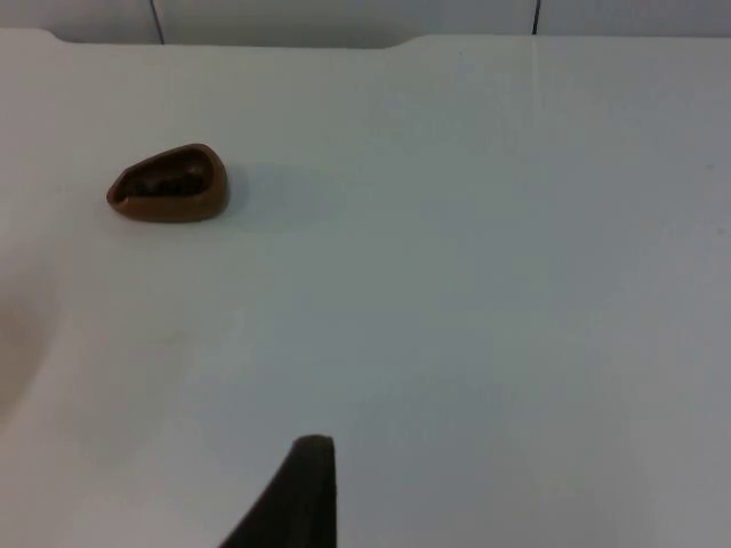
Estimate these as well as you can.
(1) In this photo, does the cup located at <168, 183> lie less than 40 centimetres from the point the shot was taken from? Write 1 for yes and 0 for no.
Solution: 0
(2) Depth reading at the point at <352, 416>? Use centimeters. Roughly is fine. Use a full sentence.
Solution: From the viewpoint of this photo, the point at <352, 416> is 44 centimetres away.
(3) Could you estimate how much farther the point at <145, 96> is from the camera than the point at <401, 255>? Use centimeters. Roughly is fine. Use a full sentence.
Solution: The distance from the camera to the point at <145, 96> exceeds that to the point at <401, 255> by 15 centimetres.
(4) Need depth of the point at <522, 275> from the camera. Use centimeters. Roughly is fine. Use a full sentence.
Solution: The point at <522, 275> lies at roughly 51 centimetres from the camera.
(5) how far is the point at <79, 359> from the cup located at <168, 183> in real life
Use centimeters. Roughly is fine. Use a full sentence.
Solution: The real-world distance between the cup located at <168, 183> and the point at <79, 359> is approximately 17 centimetres.
